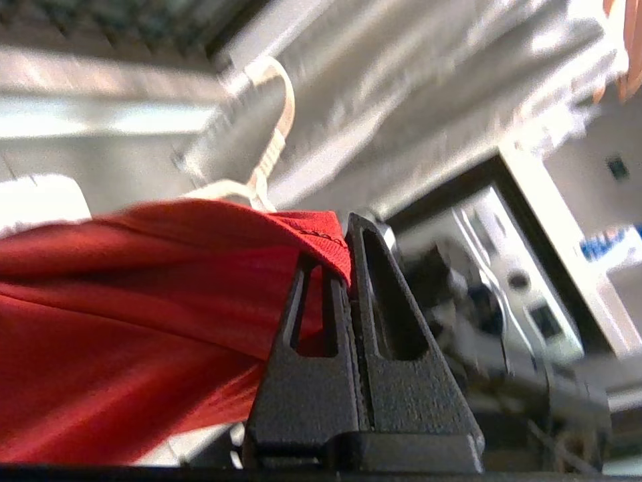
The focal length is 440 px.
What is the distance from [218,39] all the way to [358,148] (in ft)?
2.590

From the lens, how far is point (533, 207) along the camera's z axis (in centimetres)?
130.3

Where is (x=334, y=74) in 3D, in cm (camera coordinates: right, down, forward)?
(2.3, -29.6, 77.9)

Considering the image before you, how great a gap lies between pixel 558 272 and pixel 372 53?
36.54 inches

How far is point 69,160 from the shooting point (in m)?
1.197

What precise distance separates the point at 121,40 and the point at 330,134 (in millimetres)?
684

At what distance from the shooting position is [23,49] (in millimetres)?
880

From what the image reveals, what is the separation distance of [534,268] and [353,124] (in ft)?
2.784

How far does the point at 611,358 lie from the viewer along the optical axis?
52.85 inches

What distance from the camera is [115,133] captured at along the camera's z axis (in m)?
1.307

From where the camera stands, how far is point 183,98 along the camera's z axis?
50.60 inches

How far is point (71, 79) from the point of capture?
96.4 cm

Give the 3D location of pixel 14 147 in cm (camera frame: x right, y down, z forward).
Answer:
(-78.2, -23.8, 106.8)

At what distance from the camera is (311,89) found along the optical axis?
794mm

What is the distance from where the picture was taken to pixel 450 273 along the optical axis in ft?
1.326

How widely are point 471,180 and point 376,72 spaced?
701 mm

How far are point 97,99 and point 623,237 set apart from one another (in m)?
1.493

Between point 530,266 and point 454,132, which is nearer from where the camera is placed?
point 454,132

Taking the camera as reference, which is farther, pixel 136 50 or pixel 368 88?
pixel 136 50

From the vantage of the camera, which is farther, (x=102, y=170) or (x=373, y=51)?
(x=102, y=170)

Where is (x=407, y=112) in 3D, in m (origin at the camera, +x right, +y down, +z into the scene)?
(0.154, -0.229, 0.786)
